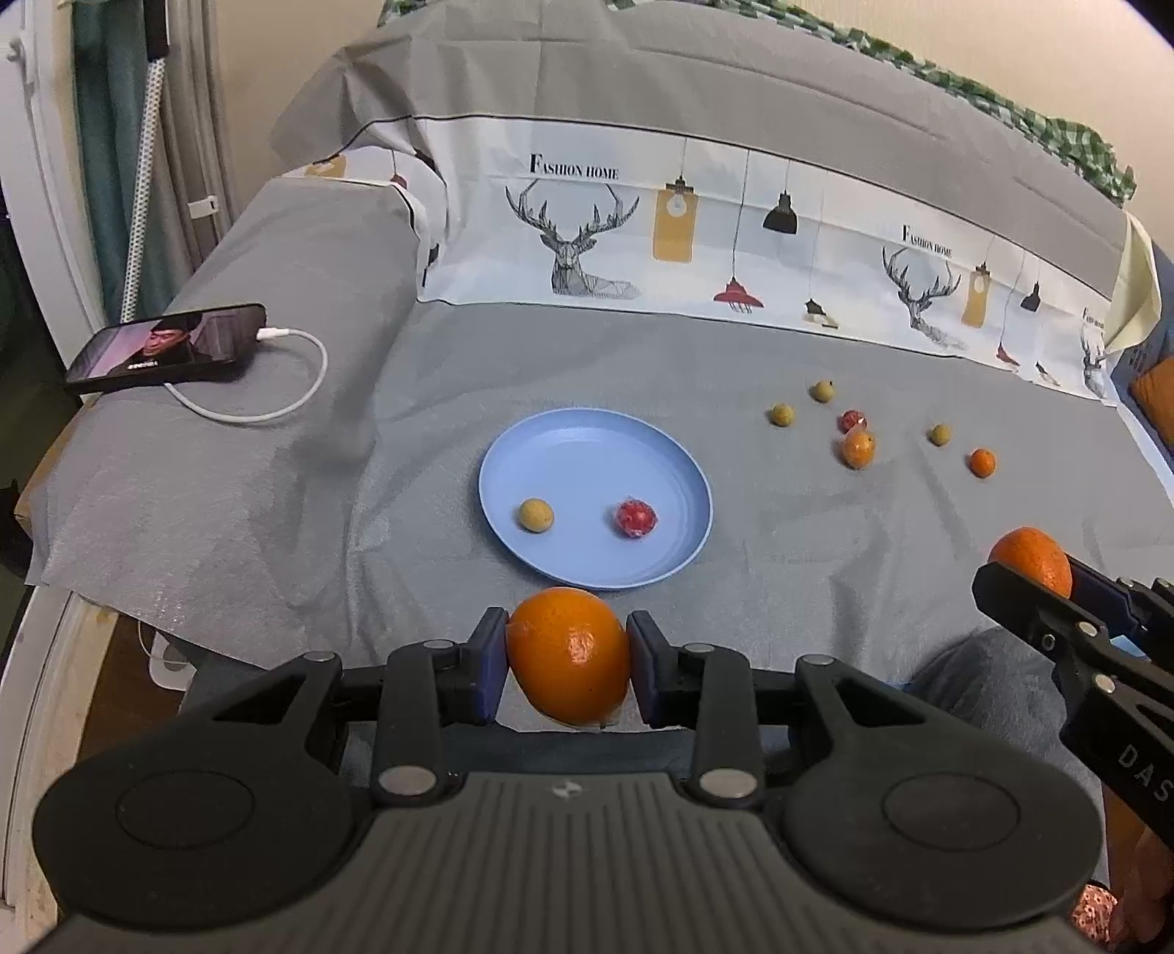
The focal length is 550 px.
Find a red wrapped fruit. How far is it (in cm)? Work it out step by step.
Pixel: (635, 518)
Endpoints: (615, 506), (652, 531)
Size in pixels = sqrt((652 - 615)^2 + (531 - 506)^2) = 45 px
Actual size: about 3.6 cm
Depth = focal length * actual size / size in pixels = 550 * 3.6 / 45 = 44.0 cm
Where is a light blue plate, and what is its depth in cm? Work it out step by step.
Pixel: (580, 456)
Endpoints: (477, 477), (713, 521)
Size in pixels = sqrt((713 - 477)^2 + (521 - 477)^2) = 240 px
Actual size: about 20.3 cm
Depth = focal length * actual size / size in pixels = 550 * 20.3 / 240 = 46.5 cm
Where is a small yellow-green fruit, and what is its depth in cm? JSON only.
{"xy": [536, 514], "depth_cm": 43.6}
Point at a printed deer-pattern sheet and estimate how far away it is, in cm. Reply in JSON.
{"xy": [661, 235], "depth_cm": 74.5}
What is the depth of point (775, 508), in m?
0.49
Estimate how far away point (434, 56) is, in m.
0.56
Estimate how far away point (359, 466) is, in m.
0.45
